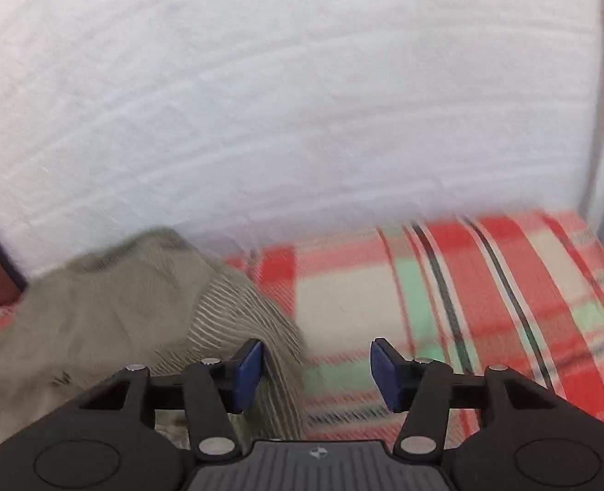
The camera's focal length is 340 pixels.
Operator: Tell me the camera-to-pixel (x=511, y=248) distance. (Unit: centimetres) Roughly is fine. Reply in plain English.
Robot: Its depth is about 24 cm.
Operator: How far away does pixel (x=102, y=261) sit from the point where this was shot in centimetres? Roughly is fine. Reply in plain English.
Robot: Close to 34 cm.
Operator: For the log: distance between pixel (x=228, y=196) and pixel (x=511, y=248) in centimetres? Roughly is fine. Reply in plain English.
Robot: Estimated: 26 cm.
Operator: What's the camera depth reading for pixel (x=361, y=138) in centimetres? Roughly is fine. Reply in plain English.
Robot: Roughly 29 cm.
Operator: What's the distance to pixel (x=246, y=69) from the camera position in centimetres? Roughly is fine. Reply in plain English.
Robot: 26 cm, roughly.
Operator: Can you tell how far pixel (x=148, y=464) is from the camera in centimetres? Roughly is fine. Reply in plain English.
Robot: Around 5 cm.
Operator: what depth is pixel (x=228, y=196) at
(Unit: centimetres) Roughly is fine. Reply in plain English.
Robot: The camera is 33 cm from pixel (x=228, y=196).
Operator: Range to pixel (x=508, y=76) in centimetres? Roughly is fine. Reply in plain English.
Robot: Looks like 24 cm.
